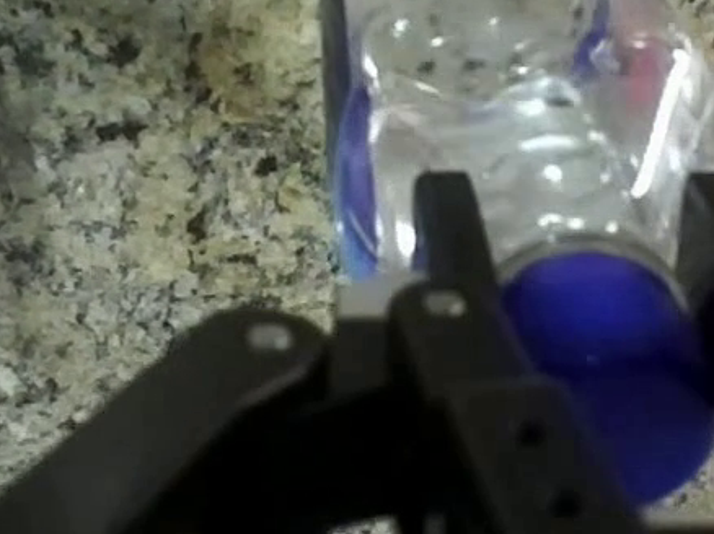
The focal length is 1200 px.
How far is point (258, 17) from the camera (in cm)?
35.7
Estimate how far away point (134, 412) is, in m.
0.107
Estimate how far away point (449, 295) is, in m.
0.129
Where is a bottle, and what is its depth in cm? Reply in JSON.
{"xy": [520, 77], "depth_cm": 18.4}
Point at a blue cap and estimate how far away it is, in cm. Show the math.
Position in the image: (600, 321)
Edge pixels: (552, 255), (702, 464)
Size in the image = sqrt((702 - 552)^2 + (464 - 255)^2) = 257 px
True size: about 3.2 cm
Depth = focal length * true size / size in the image = 1200 * 3.2 / 257 = 14.9 cm
